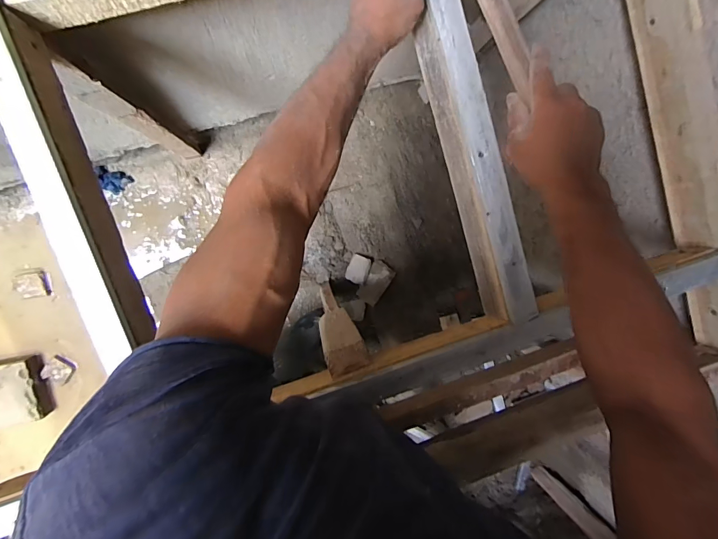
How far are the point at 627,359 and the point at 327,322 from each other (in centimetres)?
45.0

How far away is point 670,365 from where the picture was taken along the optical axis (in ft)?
1.069

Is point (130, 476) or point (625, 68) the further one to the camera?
point (625, 68)

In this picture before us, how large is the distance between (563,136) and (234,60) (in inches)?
26.48

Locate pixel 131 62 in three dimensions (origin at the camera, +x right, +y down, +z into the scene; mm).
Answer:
(-413, -377, 704)

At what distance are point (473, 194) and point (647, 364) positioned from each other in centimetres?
26.8

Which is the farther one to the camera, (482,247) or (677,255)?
(677,255)

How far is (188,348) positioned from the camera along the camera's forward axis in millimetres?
229

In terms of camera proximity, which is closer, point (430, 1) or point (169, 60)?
point (430, 1)

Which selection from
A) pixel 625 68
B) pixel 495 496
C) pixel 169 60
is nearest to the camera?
pixel 625 68

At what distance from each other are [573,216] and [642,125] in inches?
16.26

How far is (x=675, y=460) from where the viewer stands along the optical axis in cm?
29.0

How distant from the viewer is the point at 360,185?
1323mm

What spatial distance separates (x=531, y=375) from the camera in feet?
2.671

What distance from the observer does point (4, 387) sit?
4.102 feet

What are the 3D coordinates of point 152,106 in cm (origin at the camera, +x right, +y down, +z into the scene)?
(-45.7, -36.2, 86.0)

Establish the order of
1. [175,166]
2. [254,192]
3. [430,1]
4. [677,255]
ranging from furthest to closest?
1. [175,166]
2. [677,255]
3. [430,1]
4. [254,192]

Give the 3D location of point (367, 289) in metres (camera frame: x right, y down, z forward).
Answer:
(0.029, 0.070, 1.339)

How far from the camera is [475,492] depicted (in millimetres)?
1412

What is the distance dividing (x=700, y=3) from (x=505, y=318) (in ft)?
1.626

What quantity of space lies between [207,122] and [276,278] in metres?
0.964

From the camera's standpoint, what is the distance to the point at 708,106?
1.769ft

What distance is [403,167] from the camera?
1.313 m
